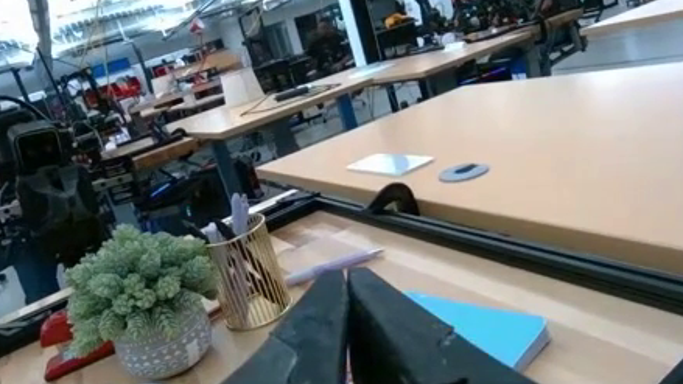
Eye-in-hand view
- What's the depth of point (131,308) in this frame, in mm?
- 420 mm
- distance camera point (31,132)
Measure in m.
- 0.534 m
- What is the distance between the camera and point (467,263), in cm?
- 53.0 cm
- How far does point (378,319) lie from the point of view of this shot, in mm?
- 79 mm
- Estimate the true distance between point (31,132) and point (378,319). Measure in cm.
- 57.9 cm
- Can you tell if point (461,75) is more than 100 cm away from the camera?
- yes
